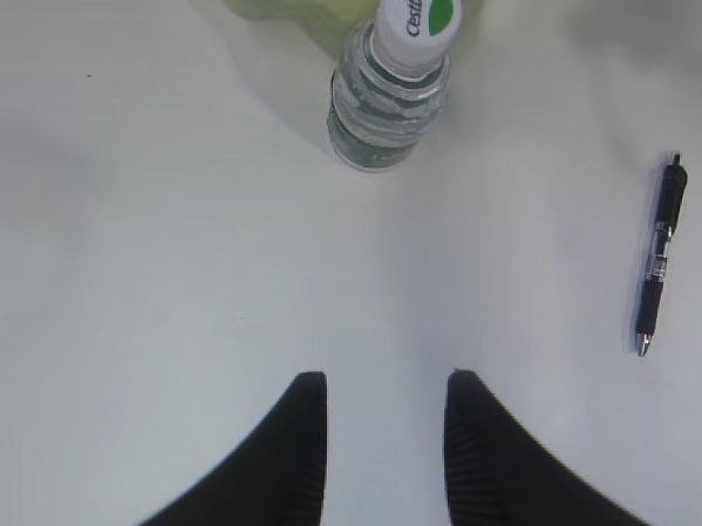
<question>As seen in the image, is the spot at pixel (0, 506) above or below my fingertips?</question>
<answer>below</answer>
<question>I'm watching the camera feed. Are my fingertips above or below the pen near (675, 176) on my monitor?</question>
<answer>below</answer>
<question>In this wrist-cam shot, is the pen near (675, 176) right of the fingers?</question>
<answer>yes</answer>
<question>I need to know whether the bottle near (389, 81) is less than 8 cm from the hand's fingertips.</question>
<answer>no</answer>
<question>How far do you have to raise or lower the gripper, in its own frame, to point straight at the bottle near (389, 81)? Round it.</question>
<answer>up 6 cm</answer>
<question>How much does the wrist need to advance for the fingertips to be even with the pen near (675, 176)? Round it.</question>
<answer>about 31 cm</answer>
